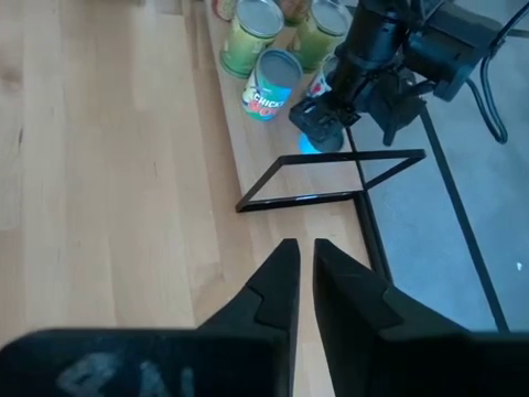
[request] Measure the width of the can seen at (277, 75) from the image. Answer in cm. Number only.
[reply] 6.0
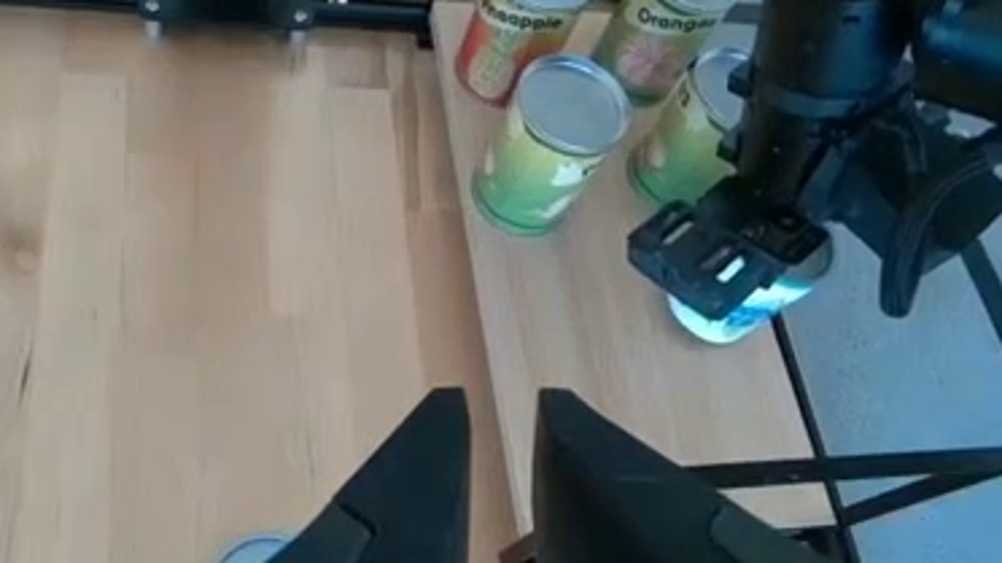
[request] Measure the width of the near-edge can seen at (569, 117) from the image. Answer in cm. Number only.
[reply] 5.8
